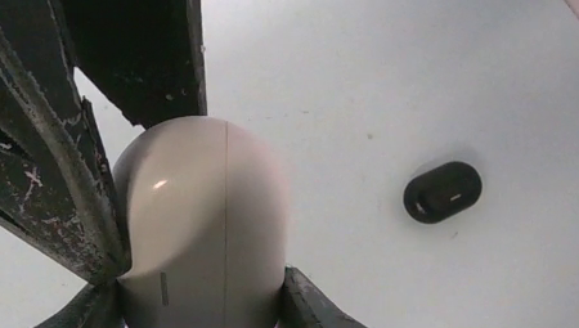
The distance between the lens and the spot at pixel (382,223) is 45.3 centimeters.
The actual distance between the spot at pixel (175,124) and the spot at pixel (310,278) is close to 32.4 centimeters.
The camera is separated from the spot at pixel (175,124) by 11.7 centimeters.
Between the spot at pixel (157,3) and the spot at pixel (310,278), the more distant from the lens is the spot at pixel (310,278).
Depth comparison of the spot at pixel (342,129) and the spot at pixel (162,18): the farther is the spot at pixel (342,129).
The image puts the spot at pixel (476,188) at a depth of 46.3 centimeters.
From the spot at pixel (342,129) to the spot at pixel (157,3) it is 34.9 centimeters.
